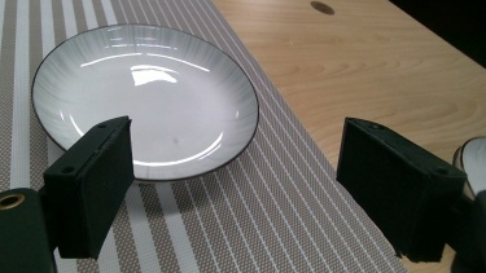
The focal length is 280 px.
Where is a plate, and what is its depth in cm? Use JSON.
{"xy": [141, 71], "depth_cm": 27.6}
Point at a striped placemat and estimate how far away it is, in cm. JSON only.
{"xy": [265, 216], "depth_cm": 21.2}
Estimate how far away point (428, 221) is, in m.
0.07
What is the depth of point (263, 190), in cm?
22.6
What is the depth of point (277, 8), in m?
0.47
